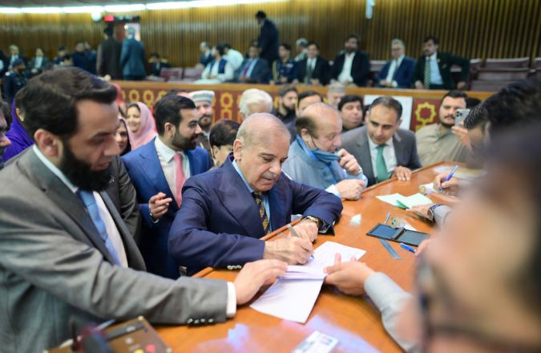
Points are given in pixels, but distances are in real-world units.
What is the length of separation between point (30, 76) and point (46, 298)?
40.9ft

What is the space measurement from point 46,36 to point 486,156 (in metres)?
20.3

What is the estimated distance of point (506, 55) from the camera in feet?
32.2

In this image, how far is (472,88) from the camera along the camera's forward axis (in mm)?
7781

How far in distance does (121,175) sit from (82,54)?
12.9m

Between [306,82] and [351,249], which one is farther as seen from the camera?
[306,82]

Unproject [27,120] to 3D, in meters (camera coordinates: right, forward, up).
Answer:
(-0.75, 1.16, 0.17)

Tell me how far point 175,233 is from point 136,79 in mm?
8530

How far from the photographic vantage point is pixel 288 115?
5.16 metres

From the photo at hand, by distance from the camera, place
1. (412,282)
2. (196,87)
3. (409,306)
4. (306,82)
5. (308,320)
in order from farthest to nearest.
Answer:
(306,82)
(196,87)
(412,282)
(308,320)
(409,306)

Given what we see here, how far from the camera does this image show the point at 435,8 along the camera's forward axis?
1035 cm

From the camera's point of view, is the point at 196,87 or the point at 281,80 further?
the point at 281,80

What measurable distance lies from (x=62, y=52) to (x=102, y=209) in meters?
15.3

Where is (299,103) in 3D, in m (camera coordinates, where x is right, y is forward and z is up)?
(0.36, 4.73, 0.93)

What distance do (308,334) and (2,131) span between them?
7.12 feet

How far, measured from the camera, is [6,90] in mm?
9711

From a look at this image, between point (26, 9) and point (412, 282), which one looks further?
point (26, 9)

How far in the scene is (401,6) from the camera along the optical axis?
424 inches

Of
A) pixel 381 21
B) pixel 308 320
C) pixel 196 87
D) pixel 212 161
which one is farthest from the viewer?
pixel 381 21

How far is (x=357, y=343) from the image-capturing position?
3.56 feet

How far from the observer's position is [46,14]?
16.7 metres

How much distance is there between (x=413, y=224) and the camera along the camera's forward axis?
2.12m

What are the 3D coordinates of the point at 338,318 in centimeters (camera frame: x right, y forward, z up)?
(22, 120, -45)
